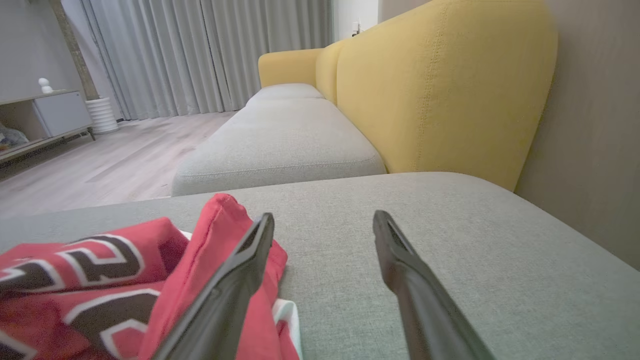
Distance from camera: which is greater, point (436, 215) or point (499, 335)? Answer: Point (436, 215)
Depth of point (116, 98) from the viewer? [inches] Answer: 126.5 inches
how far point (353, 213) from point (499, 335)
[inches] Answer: 7.4 inches
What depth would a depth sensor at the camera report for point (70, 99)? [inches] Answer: 85.2 inches
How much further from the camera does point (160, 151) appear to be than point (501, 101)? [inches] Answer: 56.2 inches
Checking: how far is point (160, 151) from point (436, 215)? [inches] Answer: 86.2 inches
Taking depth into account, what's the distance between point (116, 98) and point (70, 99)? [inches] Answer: 47.7 inches
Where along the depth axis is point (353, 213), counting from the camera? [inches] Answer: 12.5 inches
